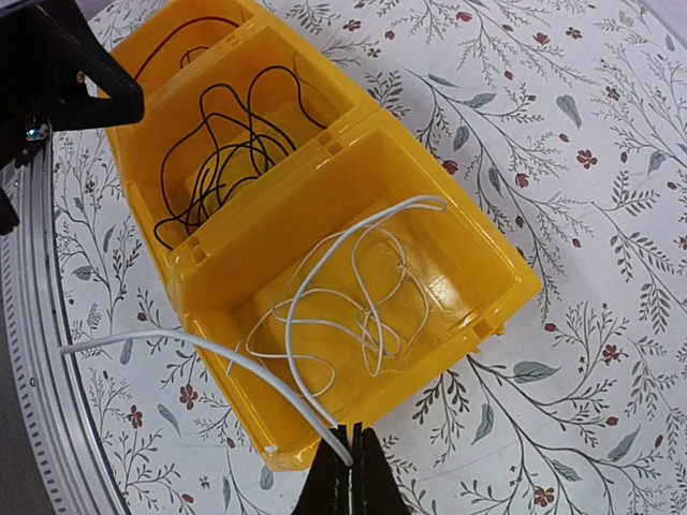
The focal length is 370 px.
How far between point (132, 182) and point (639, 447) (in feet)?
1.381

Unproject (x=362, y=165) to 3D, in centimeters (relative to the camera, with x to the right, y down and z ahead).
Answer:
(0.9, -4.9, 19.5)

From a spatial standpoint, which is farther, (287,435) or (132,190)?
(132,190)

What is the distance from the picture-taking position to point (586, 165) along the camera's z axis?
0.227 m

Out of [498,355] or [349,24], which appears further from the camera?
[349,24]

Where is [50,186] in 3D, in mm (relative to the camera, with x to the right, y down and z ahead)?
(-355, -83, 338)

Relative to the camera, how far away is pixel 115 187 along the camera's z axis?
30.9cm

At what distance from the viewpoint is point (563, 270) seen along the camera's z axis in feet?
0.707

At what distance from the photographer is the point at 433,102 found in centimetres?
26.2

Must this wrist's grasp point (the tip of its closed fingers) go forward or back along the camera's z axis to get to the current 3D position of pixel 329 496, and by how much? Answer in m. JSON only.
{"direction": "back", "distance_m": 0.031}

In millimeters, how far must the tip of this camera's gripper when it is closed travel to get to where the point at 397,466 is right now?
146

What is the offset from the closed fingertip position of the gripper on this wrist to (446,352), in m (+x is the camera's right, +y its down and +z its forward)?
(0.042, -0.011, 0.055)

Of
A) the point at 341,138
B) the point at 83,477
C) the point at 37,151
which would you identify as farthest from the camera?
the point at 37,151

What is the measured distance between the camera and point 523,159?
238mm

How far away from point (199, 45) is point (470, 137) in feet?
0.836

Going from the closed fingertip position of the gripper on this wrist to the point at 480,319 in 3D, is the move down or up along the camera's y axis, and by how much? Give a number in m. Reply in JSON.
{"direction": "up", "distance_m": 0.025}

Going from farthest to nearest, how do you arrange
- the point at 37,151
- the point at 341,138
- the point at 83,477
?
the point at 37,151, the point at 83,477, the point at 341,138

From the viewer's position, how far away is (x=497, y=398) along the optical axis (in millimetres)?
206

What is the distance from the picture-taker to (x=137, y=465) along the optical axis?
0.241 meters

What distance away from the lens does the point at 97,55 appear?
100 millimetres

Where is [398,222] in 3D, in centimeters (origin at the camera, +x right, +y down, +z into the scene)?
(3.6, -2.1, 24.1)

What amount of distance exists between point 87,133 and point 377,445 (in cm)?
45.0

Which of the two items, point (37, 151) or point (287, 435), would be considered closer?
point (287, 435)

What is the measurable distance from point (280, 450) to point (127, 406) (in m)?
0.167

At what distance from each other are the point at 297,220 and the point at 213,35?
0.222 m

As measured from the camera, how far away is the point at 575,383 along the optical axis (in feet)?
0.646

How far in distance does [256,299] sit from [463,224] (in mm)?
150
